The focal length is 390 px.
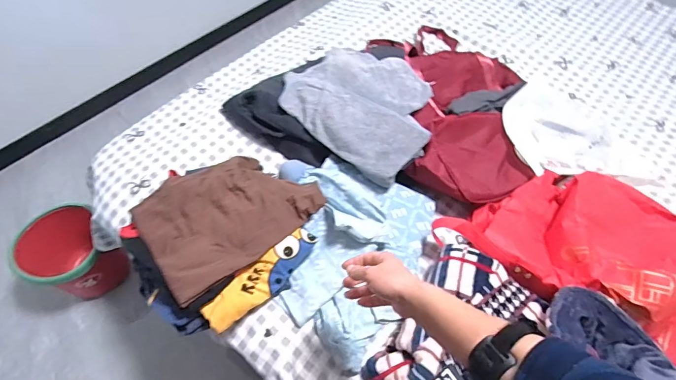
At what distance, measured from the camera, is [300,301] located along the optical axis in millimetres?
726

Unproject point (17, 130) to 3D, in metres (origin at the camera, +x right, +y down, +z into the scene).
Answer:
(-1.223, -0.229, 1.484)

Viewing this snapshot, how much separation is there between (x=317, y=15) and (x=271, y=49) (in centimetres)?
21.2

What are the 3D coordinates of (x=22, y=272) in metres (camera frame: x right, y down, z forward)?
(-0.768, 0.201, 0.945)

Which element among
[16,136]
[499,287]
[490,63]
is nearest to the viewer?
[499,287]

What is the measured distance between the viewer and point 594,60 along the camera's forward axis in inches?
44.76

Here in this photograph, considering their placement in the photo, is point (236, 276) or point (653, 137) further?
point (653, 137)

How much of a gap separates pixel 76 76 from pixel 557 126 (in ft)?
5.781

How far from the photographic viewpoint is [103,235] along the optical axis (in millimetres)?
850

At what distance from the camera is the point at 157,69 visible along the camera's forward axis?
1638 millimetres

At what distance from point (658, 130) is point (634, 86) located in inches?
6.42

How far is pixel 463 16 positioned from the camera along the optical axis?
118.7 centimetres

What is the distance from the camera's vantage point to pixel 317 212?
30.02 inches

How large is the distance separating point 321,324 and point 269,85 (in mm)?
543

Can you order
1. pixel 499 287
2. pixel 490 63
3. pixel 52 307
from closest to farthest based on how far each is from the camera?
pixel 499 287, pixel 490 63, pixel 52 307

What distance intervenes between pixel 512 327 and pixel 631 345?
18.70 inches

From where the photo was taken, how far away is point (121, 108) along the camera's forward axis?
4.941 ft

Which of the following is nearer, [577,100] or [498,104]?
[498,104]

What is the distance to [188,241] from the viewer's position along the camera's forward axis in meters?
0.702

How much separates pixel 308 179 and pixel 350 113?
0.161 m

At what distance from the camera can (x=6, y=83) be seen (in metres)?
1.443

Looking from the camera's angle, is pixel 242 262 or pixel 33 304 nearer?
pixel 242 262

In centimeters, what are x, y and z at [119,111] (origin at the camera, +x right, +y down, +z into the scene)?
(-83.7, -30.2, 149.1)
